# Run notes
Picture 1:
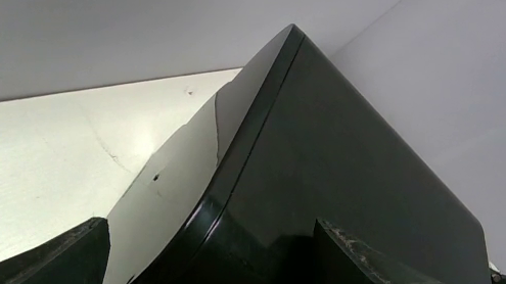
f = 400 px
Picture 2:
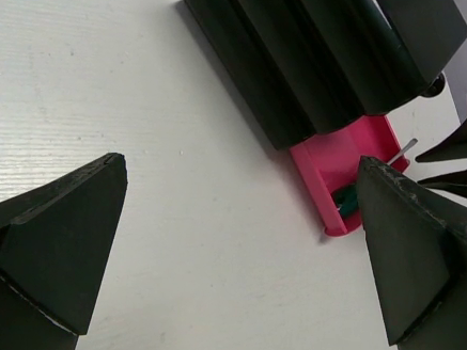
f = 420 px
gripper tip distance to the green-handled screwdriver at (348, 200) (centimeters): 34.2
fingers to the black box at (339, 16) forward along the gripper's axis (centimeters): 18.6
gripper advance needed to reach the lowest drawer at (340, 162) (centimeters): 20.1
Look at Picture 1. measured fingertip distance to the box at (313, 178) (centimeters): 5.4
